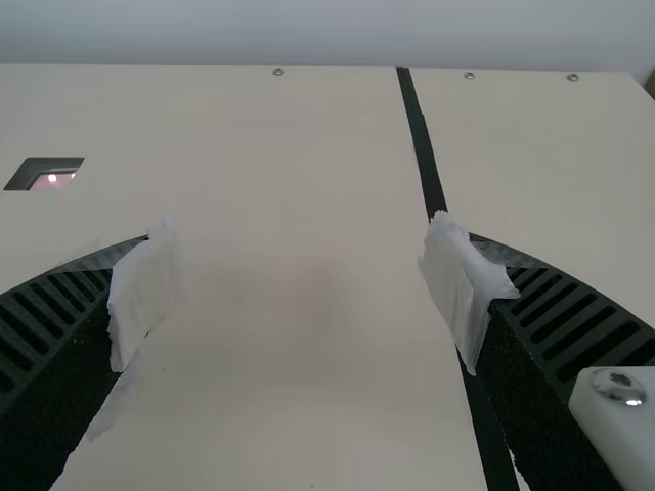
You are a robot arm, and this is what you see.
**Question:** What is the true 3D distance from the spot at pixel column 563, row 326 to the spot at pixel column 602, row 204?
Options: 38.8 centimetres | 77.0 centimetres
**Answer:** 38.8 centimetres

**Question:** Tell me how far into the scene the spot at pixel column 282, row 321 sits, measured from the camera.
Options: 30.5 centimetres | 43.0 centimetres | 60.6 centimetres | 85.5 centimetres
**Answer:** 30.5 centimetres

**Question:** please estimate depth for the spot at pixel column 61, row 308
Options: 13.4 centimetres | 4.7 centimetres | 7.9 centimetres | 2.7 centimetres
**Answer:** 7.9 centimetres

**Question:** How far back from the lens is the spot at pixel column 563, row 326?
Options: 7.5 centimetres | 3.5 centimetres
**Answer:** 7.5 centimetres

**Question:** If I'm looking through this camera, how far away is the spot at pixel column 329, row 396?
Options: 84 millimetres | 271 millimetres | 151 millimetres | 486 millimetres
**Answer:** 271 millimetres

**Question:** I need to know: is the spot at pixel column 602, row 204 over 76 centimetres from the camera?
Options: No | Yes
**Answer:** No

